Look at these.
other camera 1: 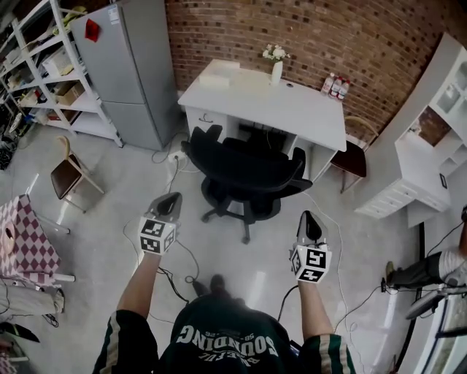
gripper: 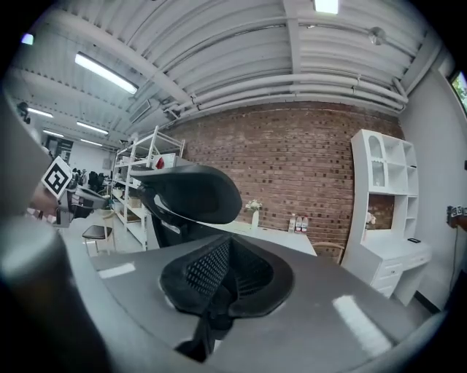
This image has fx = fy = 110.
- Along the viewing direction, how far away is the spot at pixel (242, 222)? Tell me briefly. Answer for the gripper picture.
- I'd say 144 centimeters.
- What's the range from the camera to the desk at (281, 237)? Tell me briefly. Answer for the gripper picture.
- Estimated at 103 centimeters.
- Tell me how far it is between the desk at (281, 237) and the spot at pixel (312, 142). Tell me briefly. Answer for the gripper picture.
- That's roughly 121 centimeters.
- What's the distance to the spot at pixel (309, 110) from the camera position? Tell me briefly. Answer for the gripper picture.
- It's about 122 centimeters away.
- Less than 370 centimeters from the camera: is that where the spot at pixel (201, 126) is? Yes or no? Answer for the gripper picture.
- Yes.
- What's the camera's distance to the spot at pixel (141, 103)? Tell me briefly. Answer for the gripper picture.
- Close to 190 centimeters.
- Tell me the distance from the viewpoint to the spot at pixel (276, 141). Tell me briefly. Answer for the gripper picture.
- Close to 138 centimeters.
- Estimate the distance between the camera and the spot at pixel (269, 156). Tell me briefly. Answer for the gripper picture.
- Close to 140 centimeters.
